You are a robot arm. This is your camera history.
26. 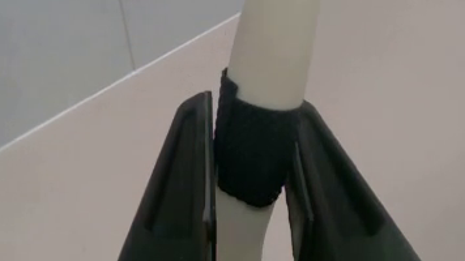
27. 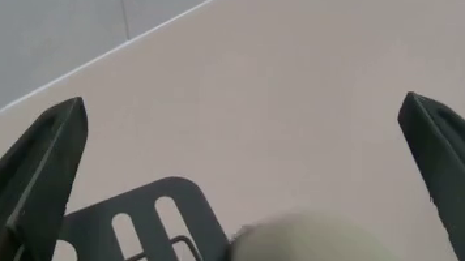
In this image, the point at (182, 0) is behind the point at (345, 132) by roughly 18.1 centimeters.
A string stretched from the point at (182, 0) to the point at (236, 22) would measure 9.4 centimeters.
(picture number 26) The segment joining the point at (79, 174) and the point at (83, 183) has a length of 1.6 centimeters.
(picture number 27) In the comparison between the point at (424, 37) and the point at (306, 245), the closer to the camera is the point at (306, 245).
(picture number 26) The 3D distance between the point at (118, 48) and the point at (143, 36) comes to 4.7 centimeters.
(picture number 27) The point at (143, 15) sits 62.0 centimeters from the camera.
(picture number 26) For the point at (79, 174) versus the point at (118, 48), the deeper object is the point at (118, 48).
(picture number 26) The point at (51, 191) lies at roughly 45.4 centimeters from the camera.
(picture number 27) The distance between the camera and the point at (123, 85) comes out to 54.9 centimeters.
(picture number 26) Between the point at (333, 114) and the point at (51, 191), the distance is 35.4 centimeters.
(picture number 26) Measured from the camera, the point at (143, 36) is 61.7 centimeters away.
